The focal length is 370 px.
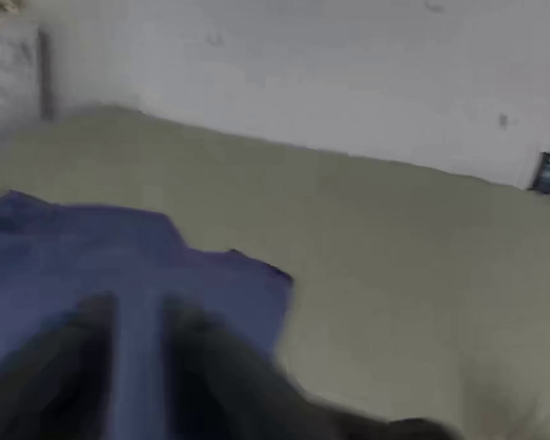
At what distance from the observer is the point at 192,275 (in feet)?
1.70

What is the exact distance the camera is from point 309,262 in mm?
616

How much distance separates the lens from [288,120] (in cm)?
111.5

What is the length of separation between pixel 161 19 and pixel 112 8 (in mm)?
178

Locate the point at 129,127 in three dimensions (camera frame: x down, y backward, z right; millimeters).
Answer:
(-268, -972, -416)

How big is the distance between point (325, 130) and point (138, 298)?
32.94 inches

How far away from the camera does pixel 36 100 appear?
3.193 feet

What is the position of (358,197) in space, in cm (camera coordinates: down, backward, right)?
(-4.7, -85.5, 19.6)

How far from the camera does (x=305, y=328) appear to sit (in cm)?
49.5

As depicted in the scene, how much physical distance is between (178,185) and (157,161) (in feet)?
0.42

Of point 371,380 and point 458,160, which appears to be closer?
point 371,380

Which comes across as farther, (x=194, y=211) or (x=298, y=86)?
(x=298, y=86)

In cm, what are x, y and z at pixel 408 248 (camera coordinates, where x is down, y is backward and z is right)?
(6.2, -71.1, 26.4)

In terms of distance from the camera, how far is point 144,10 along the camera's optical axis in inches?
37.44

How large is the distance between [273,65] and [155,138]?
41.7 centimetres

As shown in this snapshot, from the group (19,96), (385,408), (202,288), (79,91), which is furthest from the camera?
(79,91)

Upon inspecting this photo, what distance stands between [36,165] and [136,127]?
365 mm

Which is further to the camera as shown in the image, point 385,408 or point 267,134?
point 267,134

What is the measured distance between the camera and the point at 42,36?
0.99 meters

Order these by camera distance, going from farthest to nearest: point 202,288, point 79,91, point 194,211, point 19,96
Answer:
point 79,91
point 19,96
point 194,211
point 202,288

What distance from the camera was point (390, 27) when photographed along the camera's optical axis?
0.95m

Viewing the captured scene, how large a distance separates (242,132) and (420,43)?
2.024ft

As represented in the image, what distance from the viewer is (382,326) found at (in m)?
0.53
